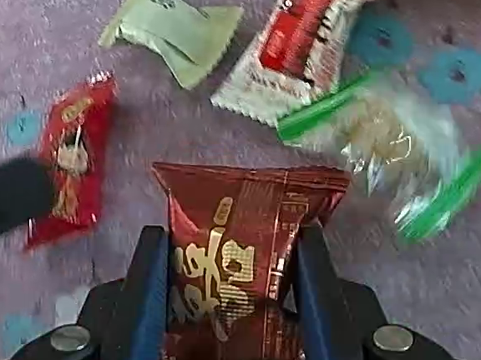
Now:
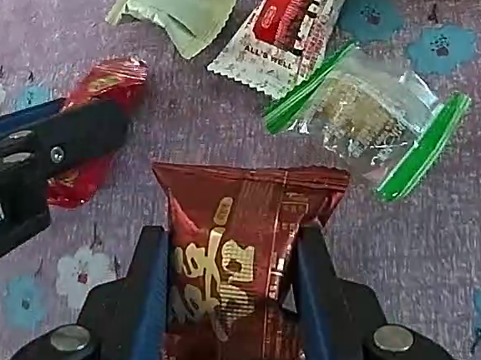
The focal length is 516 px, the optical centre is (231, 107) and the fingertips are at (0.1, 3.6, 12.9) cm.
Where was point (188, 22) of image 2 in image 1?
[186, 48]
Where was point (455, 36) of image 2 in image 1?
[471, 60]
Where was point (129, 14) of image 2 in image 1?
[122, 38]
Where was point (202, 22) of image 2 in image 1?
[201, 48]
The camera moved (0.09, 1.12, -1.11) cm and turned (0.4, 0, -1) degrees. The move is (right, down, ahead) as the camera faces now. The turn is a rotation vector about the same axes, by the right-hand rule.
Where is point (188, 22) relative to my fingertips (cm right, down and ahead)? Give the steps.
Match in image 1: (186, 48)
Lens distortion: small
Without the rotation = (186, 48) rotated by (-0.4, 0, 1) degrees = (187, 51)
Disparity in y = 51 - 22 = 29 px
Pixels from centre = 51 - 107 = -56 px
Depth = (focal length * move down - pixels from centre * move ahead) / disparity = (516 * 1.12 - (-56) * (-1.11)) / 29 = (577.92 - 62.16) / 29 = 515.76 / 29 = 17.8 cm
Right of the camera = (x - centre x) * depth / focal length = (188 - 231) * 17.8 / 516 = -1.5 cm
Down from the camera = (y - centre y) * depth / focal length = (22 - 107) * 17.8 / 516 = -2.9 cm
Offset = (right, down, depth) - fingertips = (-1.5, -2.9, 17.8) - (0.1, 3.6, 12.9) = (-1.6, -6.5, 4.9) cm
If I closed now, would that point be between the fingertips? no
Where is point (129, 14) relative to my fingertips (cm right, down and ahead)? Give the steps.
Match in image 1: (122, 38)
Lens distortion: small
Without the rotation = (122, 38) rotated by (-0.4, 0, 1) degrees = (123, 40)
Disparity in y = 40 - 14 = 26 px
Pixels from centre = 40 - 107 = -67 px
Depth = (focal length * move down - pixels from centre * move ahead) / disparity = (516 * 1.12 - (-67) * (-1.11)) / 26 = (577.92 - 74.37) / 26 = 503.55 / 26 = 19.4 cm
Right of the camera ≈ -4.0 cm
Down from the camera ≈ -3.6 cm
Offset = (right, down, depth) - fingertips = (-4.0, -3.6, 19.4) - (0.1, 3.6, 12.9) = (-4.1, -7.2, 6.5) cm
If I closed now, would that point be between the fingertips? no
